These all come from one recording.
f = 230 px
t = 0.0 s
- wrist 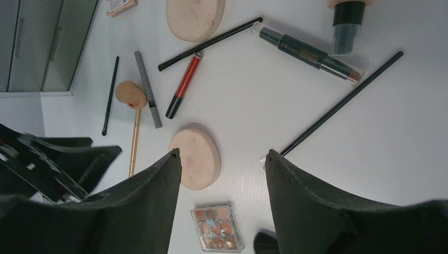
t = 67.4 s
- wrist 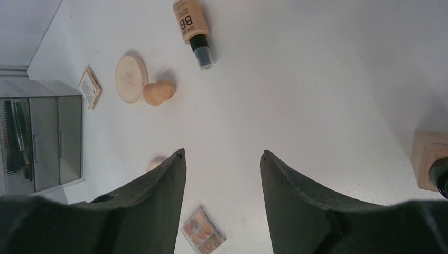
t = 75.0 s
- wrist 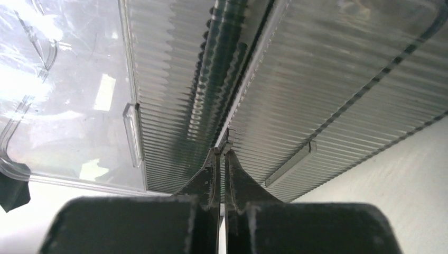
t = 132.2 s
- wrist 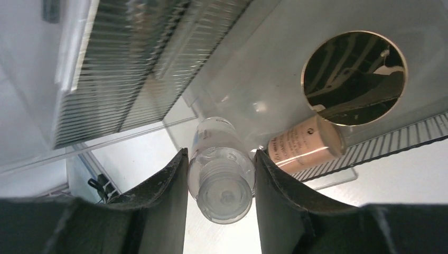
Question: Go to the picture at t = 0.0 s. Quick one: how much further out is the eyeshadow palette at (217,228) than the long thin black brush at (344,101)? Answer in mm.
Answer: 108

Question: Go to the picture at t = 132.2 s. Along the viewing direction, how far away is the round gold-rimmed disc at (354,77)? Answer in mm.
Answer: 129

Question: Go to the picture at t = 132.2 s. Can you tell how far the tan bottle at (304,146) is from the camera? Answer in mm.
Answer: 170

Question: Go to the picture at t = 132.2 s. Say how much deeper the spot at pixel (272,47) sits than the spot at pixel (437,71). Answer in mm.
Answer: 65

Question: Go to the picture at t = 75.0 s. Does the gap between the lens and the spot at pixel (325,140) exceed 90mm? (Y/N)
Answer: Y

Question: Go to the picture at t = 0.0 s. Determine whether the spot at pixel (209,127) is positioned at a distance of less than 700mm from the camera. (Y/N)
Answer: Y

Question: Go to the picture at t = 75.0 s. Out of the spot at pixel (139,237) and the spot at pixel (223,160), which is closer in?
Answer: spot at pixel (139,237)

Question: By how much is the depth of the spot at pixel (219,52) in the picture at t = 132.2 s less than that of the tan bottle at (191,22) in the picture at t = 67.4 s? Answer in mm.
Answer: 48

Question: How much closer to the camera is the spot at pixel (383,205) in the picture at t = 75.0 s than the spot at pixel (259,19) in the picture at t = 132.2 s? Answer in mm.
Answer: 72

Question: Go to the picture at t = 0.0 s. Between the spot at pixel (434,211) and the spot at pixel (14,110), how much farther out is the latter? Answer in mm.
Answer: 584

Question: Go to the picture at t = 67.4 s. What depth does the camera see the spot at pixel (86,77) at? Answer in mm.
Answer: 520

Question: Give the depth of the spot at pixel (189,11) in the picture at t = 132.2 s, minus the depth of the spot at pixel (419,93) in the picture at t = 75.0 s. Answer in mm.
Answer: 25

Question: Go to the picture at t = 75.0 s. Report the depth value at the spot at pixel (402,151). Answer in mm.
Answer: 131

